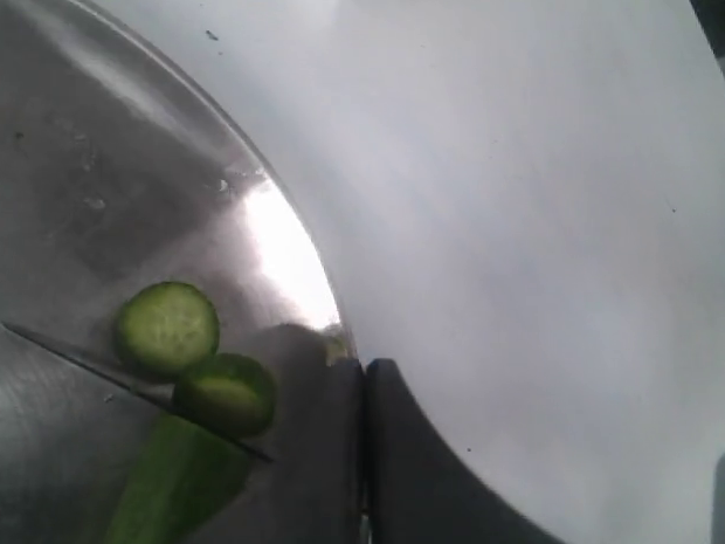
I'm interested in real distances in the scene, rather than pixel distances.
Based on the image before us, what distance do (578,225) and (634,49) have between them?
190 millimetres

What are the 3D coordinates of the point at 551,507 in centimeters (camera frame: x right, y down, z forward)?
(7.7, 9.6, 24.3)

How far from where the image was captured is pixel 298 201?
204 millimetres

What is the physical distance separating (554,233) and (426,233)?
92mm

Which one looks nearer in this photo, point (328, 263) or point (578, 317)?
point (328, 263)

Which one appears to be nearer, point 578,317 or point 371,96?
point 371,96

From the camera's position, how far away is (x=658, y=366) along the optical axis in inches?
12.75

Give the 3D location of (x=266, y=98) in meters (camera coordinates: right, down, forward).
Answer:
(-0.035, -0.063, 0.206)

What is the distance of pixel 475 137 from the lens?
0.907ft

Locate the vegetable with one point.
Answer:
(177,483)

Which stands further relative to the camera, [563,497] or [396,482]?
[563,497]

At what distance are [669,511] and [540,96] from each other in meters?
0.22

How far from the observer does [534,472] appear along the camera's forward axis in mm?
243

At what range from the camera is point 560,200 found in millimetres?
308

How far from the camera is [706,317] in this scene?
0.38 m

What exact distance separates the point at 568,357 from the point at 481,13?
0.18 meters

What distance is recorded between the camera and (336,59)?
23.2 cm

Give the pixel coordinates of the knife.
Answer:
[77,362]

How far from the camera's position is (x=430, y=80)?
0.27 m
